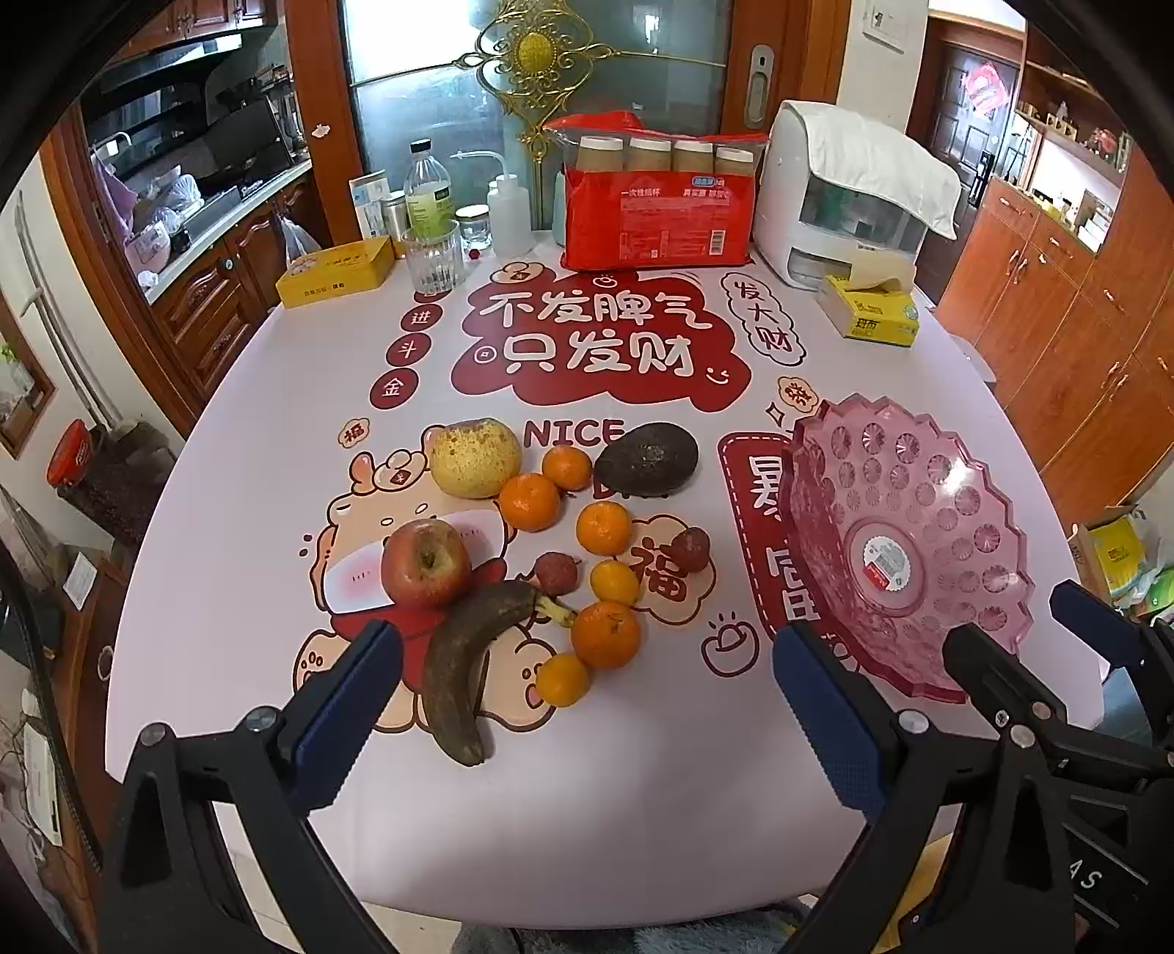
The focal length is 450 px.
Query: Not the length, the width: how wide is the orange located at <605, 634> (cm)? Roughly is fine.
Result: I'd say 4 cm.
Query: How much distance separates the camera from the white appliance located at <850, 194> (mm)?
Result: Close to 432 mm.
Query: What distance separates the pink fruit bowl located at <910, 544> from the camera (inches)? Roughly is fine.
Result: 13 in, roughly.
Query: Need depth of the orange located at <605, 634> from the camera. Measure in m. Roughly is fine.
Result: I'd estimate 0.27 m.
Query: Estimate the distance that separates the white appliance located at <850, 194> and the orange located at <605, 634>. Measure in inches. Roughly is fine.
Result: Estimated: 25 in.
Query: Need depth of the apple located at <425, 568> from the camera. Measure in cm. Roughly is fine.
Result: About 28 cm.
